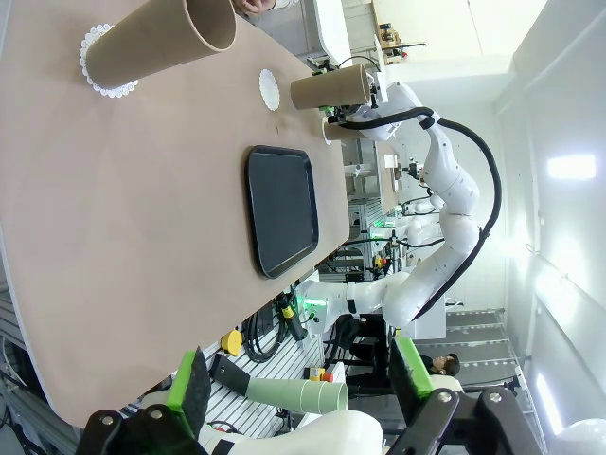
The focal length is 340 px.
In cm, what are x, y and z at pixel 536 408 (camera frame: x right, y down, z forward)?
(301.0, 228.9, 329.4)

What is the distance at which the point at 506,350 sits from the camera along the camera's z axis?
14.537 feet

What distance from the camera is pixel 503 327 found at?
5055 mm

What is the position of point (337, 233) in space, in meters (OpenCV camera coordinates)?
(0.115, 0.009, 1.169)

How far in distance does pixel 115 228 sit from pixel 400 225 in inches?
122.31

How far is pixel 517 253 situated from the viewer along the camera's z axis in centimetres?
467.3

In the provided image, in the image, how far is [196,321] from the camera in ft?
1.540

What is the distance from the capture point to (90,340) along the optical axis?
300 millimetres

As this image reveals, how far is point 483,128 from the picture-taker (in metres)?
5.045

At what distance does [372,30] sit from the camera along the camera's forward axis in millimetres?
3899

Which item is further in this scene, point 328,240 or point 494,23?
point 494,23

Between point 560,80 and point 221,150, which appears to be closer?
point 221,150

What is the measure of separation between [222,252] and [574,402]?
3.919m

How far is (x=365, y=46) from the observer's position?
3.952m

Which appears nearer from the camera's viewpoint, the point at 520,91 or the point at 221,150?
the point at 221,150

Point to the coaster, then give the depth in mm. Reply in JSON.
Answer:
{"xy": [269, 90], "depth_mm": 720}

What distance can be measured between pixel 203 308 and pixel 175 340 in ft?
0.239

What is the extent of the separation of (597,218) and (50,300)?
353.3 cm
